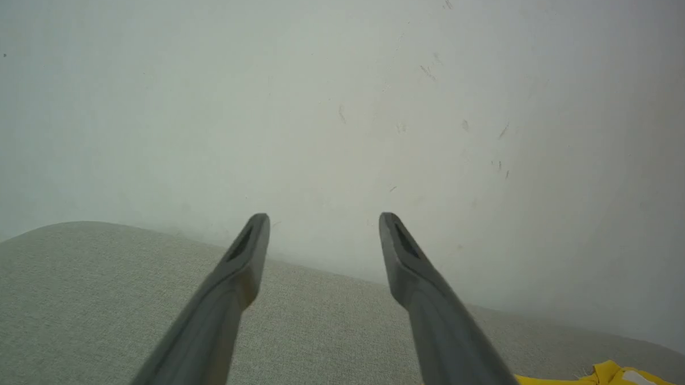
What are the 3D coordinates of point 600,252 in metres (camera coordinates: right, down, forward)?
(0.469, 0.109, 0.510)

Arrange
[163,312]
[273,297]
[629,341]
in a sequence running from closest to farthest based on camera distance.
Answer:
[163,312]
[273,297]
[629,341]

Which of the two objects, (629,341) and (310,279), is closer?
(310,279)

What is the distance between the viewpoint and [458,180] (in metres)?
0.48

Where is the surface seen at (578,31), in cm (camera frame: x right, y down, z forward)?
(34.9, -23.8, 39.8)

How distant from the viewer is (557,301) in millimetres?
549

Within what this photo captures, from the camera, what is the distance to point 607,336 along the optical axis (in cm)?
44.1

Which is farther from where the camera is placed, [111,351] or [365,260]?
[365,260]

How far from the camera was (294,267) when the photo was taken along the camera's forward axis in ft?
1.38

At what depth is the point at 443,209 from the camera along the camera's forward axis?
1.643ft

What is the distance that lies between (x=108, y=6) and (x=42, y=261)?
40.1cm

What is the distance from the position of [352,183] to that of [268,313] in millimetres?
259

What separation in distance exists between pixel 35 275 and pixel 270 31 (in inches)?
16.87

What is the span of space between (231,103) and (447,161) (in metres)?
0.38

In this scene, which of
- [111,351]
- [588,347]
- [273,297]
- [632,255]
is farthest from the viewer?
[632,255]

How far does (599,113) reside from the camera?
0.43 m

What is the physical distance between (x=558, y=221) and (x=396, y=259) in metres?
0.55

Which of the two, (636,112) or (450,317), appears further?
(636,112)

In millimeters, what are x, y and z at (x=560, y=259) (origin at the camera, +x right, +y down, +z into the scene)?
(399, 122, 519)

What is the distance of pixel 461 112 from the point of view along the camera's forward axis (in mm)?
445

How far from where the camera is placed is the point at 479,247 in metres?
0.52

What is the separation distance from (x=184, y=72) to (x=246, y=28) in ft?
0.43

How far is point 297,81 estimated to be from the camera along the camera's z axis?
0.44 m
